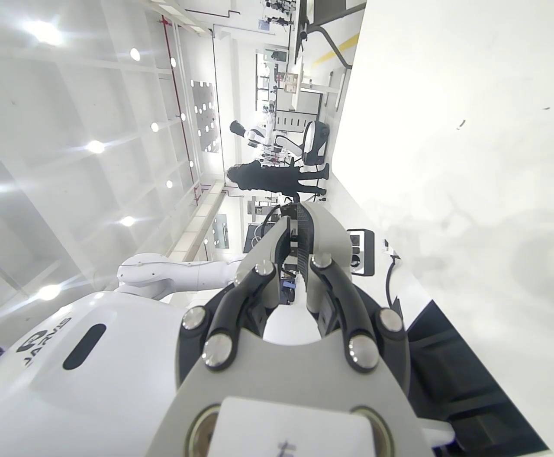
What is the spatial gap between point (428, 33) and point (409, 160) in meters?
0.189

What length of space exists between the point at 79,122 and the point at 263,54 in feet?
16.318

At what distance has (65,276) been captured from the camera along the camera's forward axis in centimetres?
374.8

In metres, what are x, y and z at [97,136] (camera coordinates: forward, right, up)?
(4.180, -4.262, 1.675)

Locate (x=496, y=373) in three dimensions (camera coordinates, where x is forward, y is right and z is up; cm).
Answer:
(18.7, 19.8, -15.6)

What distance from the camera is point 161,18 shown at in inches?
220.08

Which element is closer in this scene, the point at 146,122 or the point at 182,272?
the point at 182,272

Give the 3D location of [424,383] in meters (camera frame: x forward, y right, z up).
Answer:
(0.534, 0.363, -0.470)

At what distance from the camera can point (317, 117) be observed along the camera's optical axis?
3590mm

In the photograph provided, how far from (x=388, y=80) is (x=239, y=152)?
699.4cm

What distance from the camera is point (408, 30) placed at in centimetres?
33.8

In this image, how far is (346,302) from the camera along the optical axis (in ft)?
0.235

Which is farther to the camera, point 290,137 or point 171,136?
point 171,136

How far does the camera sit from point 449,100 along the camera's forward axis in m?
0.253

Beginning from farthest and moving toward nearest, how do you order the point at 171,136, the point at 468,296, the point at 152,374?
the point at 171,136, the point at 152,374, the point at 468,296

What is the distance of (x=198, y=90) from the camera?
6.354 meters

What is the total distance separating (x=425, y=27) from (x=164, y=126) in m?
7.029

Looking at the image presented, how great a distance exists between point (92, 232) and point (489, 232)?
6019 millimetres

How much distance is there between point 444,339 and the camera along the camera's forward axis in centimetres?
57.1

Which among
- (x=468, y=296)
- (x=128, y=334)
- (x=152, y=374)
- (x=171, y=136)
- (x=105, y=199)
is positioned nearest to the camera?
(x=468, y=296)

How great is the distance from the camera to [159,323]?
386mm

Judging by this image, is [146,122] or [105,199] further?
[146,122]

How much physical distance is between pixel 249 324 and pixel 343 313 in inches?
1.41
